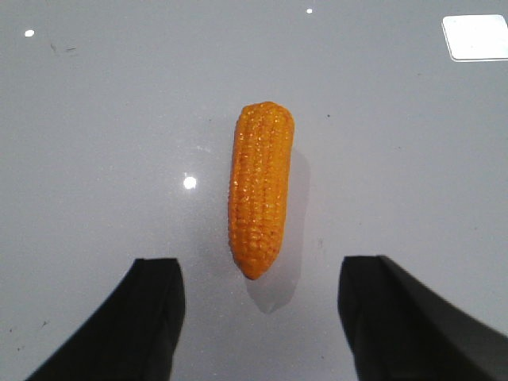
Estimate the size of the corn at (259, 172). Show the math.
Real size ≈ 13.3 cm
Endpoints: (249, 278), (267, 102)
Size in pixels = √((267 − 249)² + (278 − 102)²) = 177 px
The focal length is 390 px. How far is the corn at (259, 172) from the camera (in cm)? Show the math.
Depth = focal length × real size / size in pixels = 390 × 13.3 / 177 = 29.3 cm
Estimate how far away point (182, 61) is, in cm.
39.4
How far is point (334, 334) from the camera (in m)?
0.25
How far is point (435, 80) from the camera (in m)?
0.36
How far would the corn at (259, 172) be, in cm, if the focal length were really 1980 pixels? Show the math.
Depth = focal length × real size / size in pixels = 1980 × 13.3 / 177 = 148.8 cm
